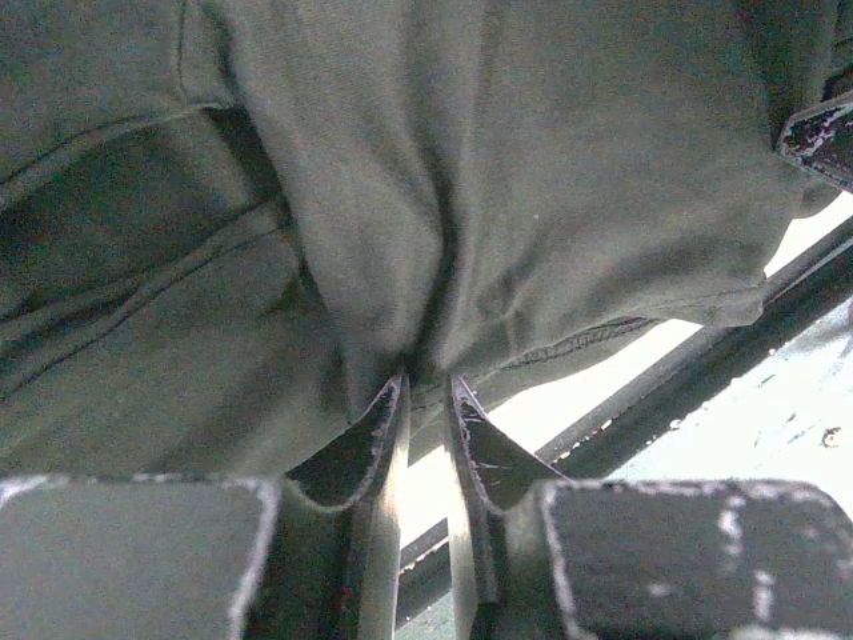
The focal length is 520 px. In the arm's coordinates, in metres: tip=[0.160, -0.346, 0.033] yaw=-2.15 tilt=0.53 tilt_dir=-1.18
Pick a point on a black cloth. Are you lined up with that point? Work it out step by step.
Black cloth: pixel (273, 203)
Going straight down, the gripper lands at: (418, 378)
Error right in the image ≈ -0.033 m
Error up in the image ≈ 0.051 m
Image right, in the arm's axes = (cos(yaw), sin(yaw)) = (cos(-2.15), sin(-2.15)) = (-0.547, -0.837)
Image up, in the arm's axes = (-sin(yaw), cos(yaw)) = (0.837, -0.547)
Move = error right × image right + error up × image up = -0.033 × (-0.547, -0.837) + 0.051 × (0.837, -0.547) = (0.061, 0.000) m
Target = tip + move = (0.160, -0.346) + (0.061, 0.000) = (0.221, -0.346) m
Length of the move = √(0.061² + 0.000²) = 0.061 m
Lined up (within 0.02 m)? 0.061 ≥ 0.02, so no
